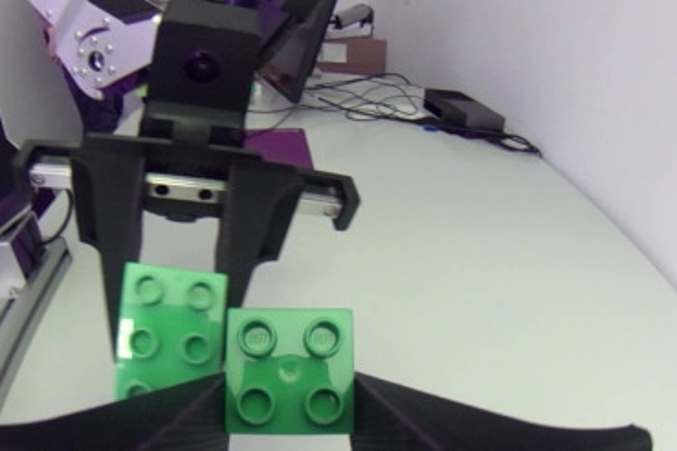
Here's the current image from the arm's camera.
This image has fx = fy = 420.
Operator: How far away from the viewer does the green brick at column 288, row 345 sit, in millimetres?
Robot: approximately 105 millimetres
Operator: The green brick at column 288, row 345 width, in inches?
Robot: approximately 1.3 inches
